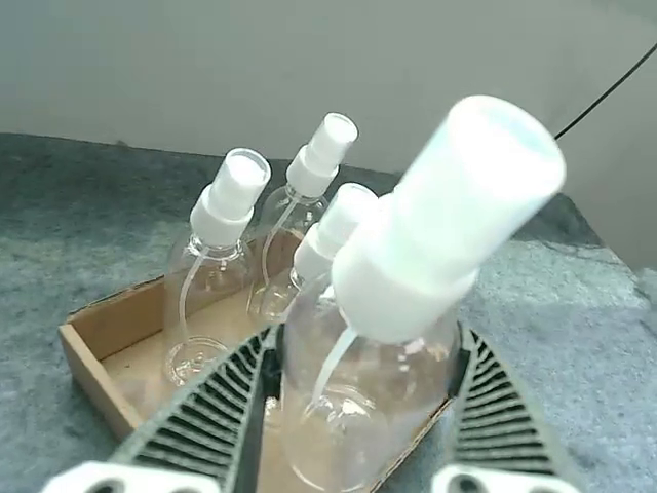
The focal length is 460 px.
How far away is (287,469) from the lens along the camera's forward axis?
0.765 ft

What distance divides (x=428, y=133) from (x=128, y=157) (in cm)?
28.2

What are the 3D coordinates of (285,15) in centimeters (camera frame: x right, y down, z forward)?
(-4.3, -18.4, 36.9)

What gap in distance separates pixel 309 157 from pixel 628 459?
27.8 cm

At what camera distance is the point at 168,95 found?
0.392 m

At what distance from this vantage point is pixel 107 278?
0.981ft

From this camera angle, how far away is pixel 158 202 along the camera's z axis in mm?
366

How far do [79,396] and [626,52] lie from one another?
20.97 inches

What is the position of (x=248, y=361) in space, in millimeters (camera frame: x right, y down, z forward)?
(-21, 26, 105)

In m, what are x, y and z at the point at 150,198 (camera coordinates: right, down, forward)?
(-0.150, -0.038, 0.367)

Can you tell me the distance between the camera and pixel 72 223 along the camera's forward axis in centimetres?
32.7

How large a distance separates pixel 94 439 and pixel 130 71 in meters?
0.283

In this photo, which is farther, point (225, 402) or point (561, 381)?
point (561, 381)

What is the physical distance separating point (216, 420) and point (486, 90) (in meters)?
0.441

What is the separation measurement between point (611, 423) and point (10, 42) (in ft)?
1.672

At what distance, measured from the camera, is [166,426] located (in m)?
0.079

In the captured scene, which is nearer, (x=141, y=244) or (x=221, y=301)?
(x=221, y=301)

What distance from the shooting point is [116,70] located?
14.61 inches

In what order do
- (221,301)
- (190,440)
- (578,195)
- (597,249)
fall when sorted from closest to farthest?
(190,440)
(221,301)
(597,249)
(578,195)

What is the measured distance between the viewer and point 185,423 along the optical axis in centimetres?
8.2

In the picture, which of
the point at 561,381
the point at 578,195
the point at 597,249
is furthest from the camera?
the point at 578,195

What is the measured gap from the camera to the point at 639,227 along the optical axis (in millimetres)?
619

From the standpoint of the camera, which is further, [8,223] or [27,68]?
[27,68]
